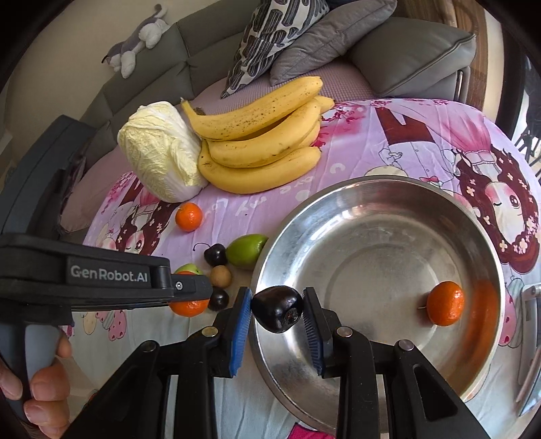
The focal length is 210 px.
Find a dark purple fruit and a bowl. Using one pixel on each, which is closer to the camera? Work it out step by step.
Dark purple fruit: at (276, 307), depth ≈ 11.3 cm
Bowl: at (338, 196), depth ≈ 19.8 cm
Compare the depths: 11.3 < 19.8
Closer: dark purple fruit
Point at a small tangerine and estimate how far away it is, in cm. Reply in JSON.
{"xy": [444, 307], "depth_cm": 11.6}
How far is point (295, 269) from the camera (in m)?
0.20
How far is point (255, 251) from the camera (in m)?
0.20
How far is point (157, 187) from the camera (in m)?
0.27
